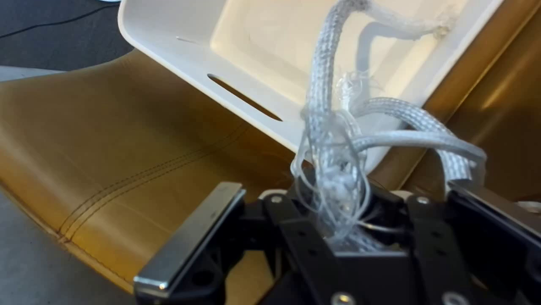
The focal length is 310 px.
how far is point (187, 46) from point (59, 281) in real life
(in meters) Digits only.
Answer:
0.311
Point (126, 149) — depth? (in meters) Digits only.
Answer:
0.290
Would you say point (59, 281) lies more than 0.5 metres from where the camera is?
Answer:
no
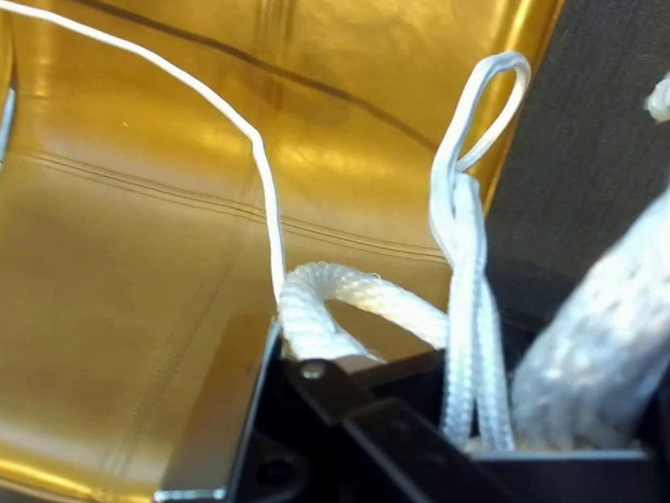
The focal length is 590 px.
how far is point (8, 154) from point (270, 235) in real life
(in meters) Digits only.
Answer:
0.235
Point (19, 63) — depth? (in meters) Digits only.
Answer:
0.528
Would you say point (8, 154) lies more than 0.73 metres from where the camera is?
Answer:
no
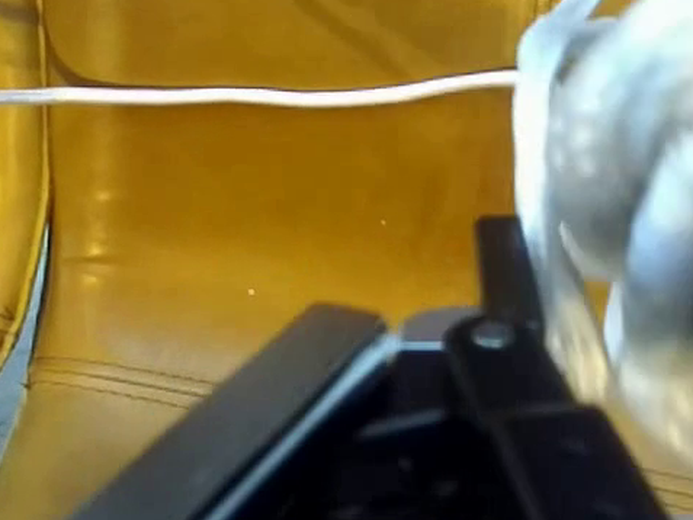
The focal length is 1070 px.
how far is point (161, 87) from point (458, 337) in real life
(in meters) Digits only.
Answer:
0.360
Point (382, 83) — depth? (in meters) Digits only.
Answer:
0.442
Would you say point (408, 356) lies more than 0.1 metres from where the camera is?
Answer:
yes
